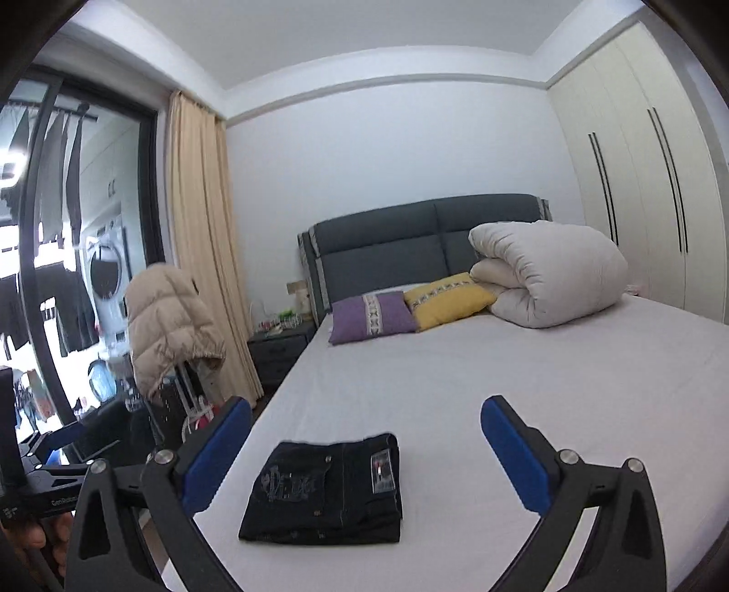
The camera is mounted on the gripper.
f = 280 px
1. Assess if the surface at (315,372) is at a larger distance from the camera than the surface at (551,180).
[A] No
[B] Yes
A
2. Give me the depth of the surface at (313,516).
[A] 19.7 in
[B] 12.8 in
B
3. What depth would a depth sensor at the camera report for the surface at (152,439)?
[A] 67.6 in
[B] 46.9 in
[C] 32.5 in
B
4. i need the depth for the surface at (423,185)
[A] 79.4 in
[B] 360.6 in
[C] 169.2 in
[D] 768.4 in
A
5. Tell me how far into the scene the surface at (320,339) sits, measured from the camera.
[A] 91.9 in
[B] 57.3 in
B
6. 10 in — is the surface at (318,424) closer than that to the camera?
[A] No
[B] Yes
A
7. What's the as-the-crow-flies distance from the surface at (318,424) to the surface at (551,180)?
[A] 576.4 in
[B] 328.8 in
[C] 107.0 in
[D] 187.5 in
C
